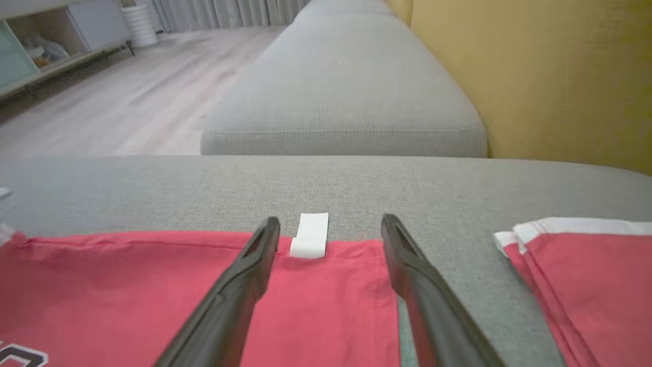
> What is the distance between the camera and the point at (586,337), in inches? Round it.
The camera is 5 inches from the point at (586,337).
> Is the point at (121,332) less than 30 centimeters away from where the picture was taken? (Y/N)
Y
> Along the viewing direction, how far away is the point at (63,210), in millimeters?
That's 258 millimeters.
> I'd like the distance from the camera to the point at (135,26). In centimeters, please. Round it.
The depth is 236 centimeters.
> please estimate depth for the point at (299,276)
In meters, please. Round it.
I'd say 0.18 meters.
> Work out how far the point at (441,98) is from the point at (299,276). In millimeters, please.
Estimated: 460 millimeters.
